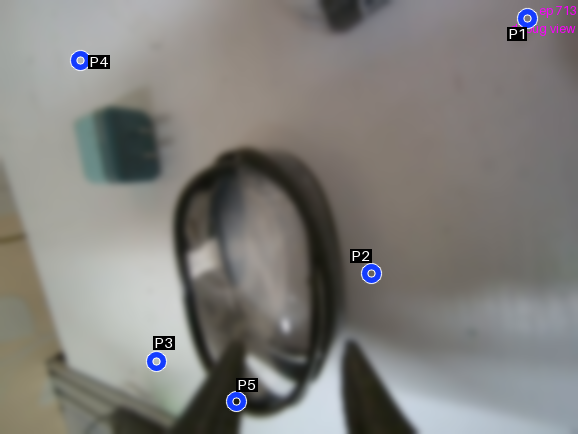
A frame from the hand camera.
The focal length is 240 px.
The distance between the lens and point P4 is 7 inches.
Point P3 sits 8 inches from the camera.
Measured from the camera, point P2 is 4 inches away.
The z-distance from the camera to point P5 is 3 inches.
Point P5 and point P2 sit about 3 inches from each other.
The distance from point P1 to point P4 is 10 inches.
